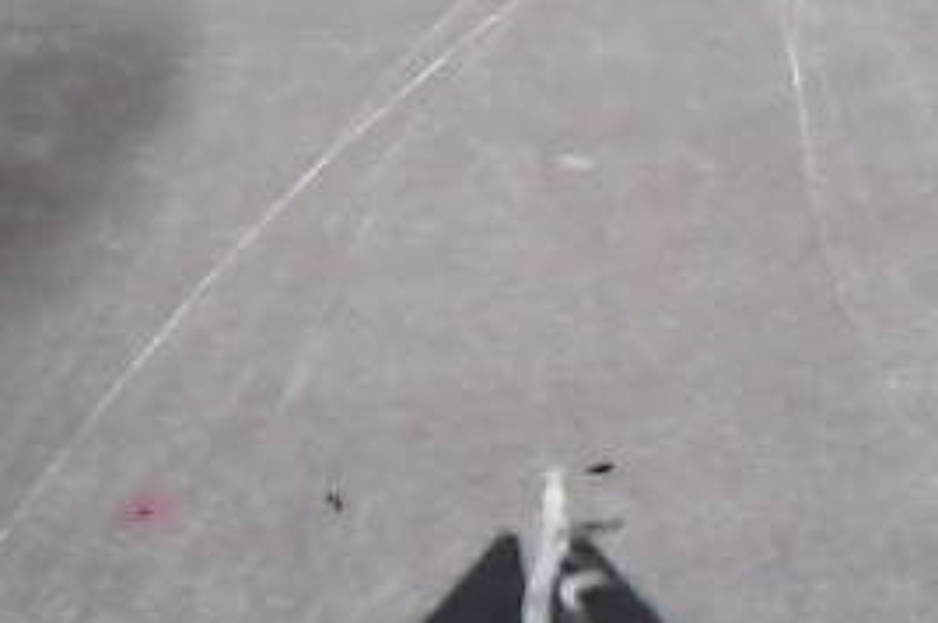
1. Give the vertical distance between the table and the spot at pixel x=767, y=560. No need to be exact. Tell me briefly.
The spot at pixel x=767, y=560 is 0 cm above the table.
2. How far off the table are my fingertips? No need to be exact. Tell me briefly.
To bring its tips level with the table, the hand must descend 11 cm.
